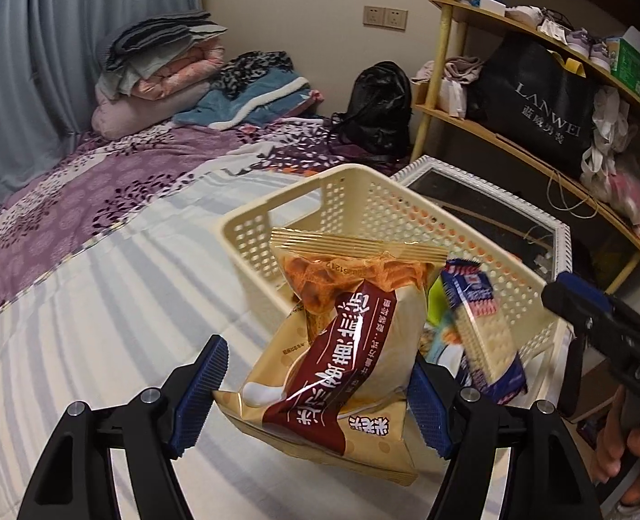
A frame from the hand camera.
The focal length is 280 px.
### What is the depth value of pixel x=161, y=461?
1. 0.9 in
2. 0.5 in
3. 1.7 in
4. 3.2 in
3.

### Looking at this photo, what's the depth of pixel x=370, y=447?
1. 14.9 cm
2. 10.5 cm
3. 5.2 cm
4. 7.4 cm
4.

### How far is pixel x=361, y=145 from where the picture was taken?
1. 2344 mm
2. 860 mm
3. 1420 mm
2.

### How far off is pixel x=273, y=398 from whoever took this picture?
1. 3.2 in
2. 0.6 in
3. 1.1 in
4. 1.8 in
1.

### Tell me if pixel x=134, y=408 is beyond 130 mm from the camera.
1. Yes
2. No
2.

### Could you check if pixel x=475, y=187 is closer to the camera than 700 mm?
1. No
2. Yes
2.

